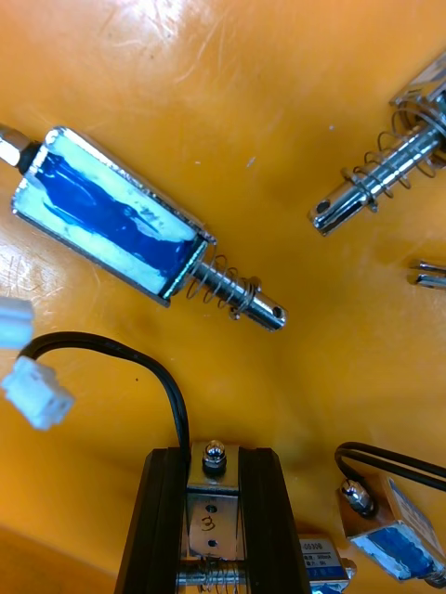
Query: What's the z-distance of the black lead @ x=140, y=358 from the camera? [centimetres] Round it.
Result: roughly 9 centimetres
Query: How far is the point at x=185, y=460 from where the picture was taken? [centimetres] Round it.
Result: roughly 9 centimetres
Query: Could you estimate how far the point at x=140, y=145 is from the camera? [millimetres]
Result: roughly 68 millimetres
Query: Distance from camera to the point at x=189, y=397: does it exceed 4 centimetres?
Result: yes
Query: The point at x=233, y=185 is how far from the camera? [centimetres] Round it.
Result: roughly 7 centimetres
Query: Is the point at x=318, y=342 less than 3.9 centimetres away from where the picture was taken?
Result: no
